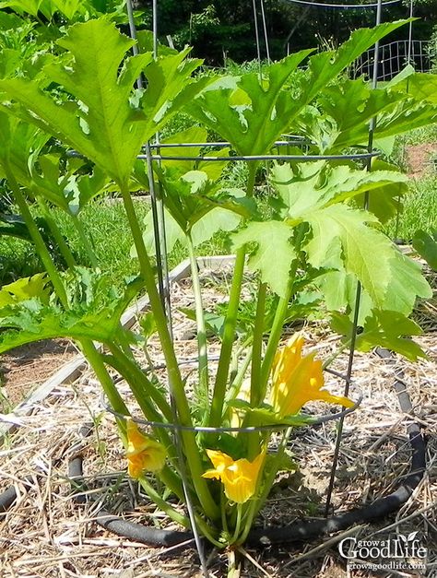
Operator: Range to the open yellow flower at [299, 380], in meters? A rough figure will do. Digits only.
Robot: 1.40
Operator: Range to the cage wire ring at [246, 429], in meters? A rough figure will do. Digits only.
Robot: 1.37
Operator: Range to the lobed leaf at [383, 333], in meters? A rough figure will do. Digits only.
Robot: 1.53
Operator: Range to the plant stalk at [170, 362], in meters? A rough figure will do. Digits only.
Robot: 1.36
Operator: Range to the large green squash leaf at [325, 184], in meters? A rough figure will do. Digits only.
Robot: 1.33
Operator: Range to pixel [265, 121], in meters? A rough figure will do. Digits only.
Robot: 1.34
